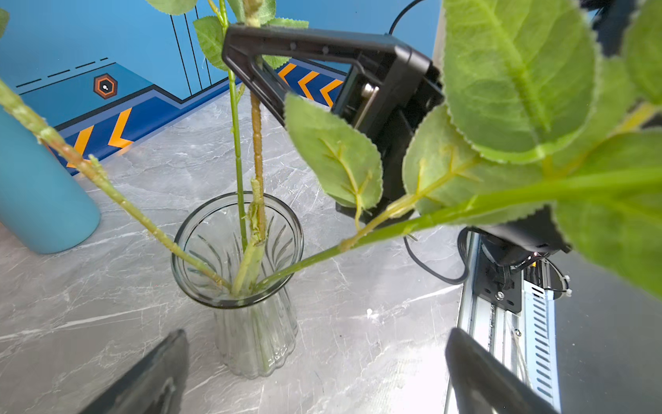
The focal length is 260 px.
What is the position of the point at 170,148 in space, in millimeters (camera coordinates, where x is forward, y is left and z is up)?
(568, 359, 122)

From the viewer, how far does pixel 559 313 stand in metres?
0.45

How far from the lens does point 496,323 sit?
1.403 ft

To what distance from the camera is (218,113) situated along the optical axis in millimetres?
673

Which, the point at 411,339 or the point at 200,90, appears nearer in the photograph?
the point at 411,339

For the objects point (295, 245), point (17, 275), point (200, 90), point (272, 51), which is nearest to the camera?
point (272, 51)

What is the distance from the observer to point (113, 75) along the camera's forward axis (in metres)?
0.50

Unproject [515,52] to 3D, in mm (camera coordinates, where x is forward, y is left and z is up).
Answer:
(67, -46, 37)

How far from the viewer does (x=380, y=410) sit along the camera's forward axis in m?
0.34

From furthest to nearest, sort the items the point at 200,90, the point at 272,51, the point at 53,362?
the point at 200,90, the point at 53,362, the point at 272,51

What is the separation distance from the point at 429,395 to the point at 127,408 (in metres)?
0.38

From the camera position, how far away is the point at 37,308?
1.126 feet

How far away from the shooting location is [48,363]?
311 mm

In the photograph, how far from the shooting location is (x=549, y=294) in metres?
0.47

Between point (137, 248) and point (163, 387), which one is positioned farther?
point (137, 248)

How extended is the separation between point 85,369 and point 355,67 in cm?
43.8

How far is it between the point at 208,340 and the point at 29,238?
0.953ft

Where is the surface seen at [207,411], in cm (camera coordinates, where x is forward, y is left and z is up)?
(30.8, 14.3, -21.9)

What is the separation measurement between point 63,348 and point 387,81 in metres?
0.47

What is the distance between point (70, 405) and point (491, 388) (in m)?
0.43

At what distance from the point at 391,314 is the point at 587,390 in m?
0.27

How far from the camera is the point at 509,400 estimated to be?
0.244 ft

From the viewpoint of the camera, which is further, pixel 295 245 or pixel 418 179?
pixel 295 245
